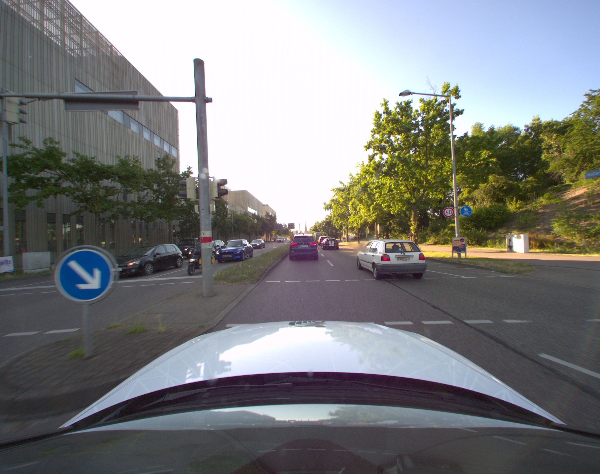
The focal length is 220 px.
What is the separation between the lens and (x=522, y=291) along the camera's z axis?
5852mm

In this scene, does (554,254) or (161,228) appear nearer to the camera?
(554,254)

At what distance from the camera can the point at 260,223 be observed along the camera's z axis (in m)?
77.9

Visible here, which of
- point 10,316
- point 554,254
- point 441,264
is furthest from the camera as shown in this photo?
point 554,254

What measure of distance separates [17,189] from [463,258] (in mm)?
30566

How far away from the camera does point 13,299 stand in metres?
7.08

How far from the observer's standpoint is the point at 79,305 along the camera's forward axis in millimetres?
5664

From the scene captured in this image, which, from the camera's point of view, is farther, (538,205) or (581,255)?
(538,205)

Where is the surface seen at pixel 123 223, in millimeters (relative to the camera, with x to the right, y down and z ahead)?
(-23793, -1528, 29613)

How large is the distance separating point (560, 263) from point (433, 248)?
10.4 meters

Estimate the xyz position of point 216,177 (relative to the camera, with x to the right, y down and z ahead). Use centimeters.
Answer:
(-235, -154, 599)

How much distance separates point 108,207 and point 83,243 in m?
8.83

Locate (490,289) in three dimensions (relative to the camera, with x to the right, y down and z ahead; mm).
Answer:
(5113, 1450, 6162)

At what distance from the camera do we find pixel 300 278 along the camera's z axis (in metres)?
8.38

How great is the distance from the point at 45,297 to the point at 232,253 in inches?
327

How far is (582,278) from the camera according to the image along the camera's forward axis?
7.22 metres

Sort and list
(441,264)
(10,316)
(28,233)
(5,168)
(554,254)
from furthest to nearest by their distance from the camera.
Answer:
(28,233) → (5,168) → (554,254) → (441,264) → (10,316)

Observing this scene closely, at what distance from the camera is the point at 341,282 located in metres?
7.48

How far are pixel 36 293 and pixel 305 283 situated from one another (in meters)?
9.50

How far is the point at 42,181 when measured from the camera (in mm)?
17320

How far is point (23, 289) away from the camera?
29.8 feet

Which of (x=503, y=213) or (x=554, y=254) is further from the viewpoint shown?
(x=503, y=213)

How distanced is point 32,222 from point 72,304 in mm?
22760
